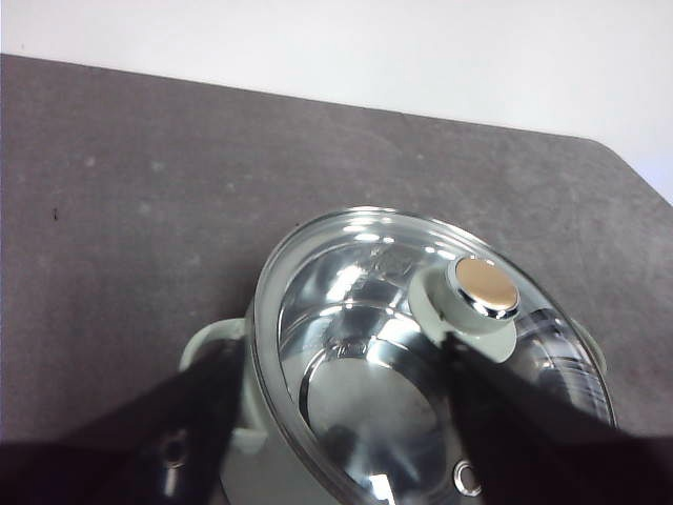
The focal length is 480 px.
Input: How much greater is the camera distance to the spot at column 619, row 123 than to the lid near column 421, row 337? Spell it out.
Output: Seventy-eight centimetres.
Input: Estimate how far from the lens the spot at column 41, row 139 is. Spell it out.
Output: Fifty-one centimetres.
Input: Is the spot at column 141, row 64 nearer the camera than the spot at column 341, row 92, or is it the reverse?
Output: The spot at column 141, row 64.
Input: Could you check which is nearer to the camera, the spot at column 312, row 24 or the spot at column 90, row 259?
Output: The spot at column 90, row 259.
Input: what depth is the spot at column 392, row 280 at
Spell it out.
Output: Thirty-eight centimetres.
